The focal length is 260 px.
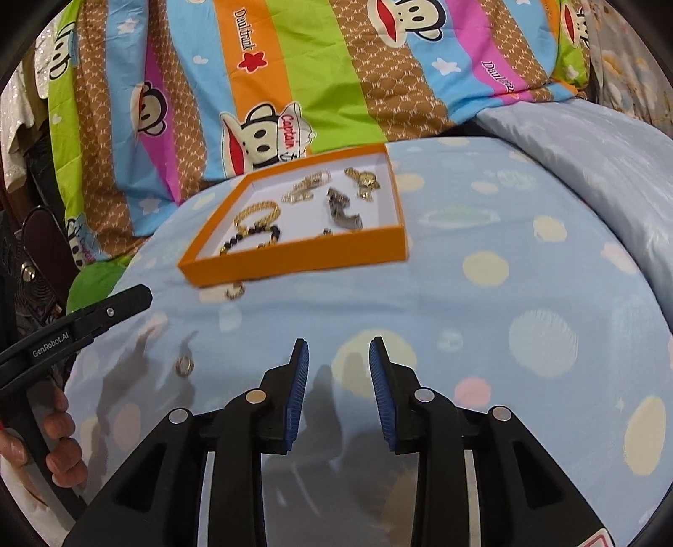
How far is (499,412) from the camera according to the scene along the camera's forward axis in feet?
0.207

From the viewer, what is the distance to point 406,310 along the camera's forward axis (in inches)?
6.29

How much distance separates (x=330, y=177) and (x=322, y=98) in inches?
10.78

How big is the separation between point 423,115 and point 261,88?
1.149 ft

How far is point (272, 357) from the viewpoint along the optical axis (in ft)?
0.530

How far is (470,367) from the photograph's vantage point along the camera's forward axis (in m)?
0.122

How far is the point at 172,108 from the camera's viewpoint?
496mm

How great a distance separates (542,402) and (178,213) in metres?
0.567

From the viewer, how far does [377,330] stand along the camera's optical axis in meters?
0.156

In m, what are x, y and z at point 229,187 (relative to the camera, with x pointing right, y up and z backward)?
(-0.195, 0.172, -0.422)

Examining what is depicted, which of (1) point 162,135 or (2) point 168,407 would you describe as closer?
(2) point 168,407

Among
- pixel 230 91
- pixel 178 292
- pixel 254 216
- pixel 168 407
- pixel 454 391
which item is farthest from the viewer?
pixel 230 91

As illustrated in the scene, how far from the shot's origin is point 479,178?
0.813 ft

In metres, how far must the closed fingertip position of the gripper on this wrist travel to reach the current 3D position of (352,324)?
0.037

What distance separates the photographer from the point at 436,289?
0.541ft

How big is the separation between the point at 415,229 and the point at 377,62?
469 mm

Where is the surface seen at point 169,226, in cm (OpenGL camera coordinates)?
(-31.0, 10.5, -40.0)

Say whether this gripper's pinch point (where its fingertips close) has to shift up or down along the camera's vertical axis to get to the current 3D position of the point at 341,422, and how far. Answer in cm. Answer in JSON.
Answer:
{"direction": "down", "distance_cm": 3.6}

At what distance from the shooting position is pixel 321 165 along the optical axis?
13.22 inches

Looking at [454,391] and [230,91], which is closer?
[454,391]

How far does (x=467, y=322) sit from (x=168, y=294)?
0.286 m

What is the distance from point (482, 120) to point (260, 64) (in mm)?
485

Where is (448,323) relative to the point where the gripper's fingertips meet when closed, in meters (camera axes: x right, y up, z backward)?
(0.065, 0.012, -0.016)

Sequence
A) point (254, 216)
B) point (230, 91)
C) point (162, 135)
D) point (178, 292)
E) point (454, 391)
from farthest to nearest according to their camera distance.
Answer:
point (162, 135) > point (230, 91) > point (254, 216) > point (178, 292) > point (454, 391)

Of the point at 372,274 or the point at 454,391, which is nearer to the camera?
the point at 454,391

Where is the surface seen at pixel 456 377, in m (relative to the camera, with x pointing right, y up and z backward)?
(0.062, -0.050, -0.121)

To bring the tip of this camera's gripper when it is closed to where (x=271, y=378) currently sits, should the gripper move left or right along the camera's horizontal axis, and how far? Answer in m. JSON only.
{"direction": "left", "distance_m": 0.026}
